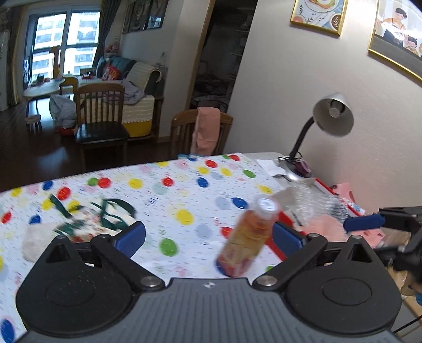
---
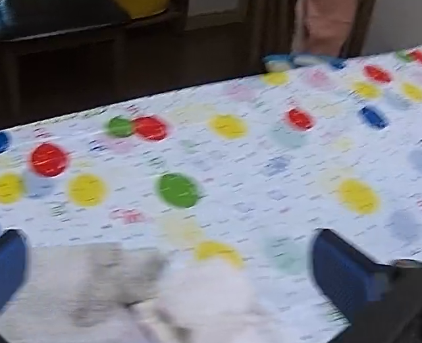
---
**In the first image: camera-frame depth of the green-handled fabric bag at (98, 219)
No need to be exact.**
It's roughly 366mm from the lens.

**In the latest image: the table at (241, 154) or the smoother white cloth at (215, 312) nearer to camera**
the smoother white cloth

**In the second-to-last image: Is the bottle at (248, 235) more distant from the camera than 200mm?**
Yes.

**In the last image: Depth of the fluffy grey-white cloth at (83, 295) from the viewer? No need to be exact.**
Roughly 390mm from the viewpoint.

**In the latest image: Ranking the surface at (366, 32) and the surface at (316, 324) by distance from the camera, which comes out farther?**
The surface at (366, 32) sits farther back.

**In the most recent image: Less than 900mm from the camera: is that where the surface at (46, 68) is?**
No.

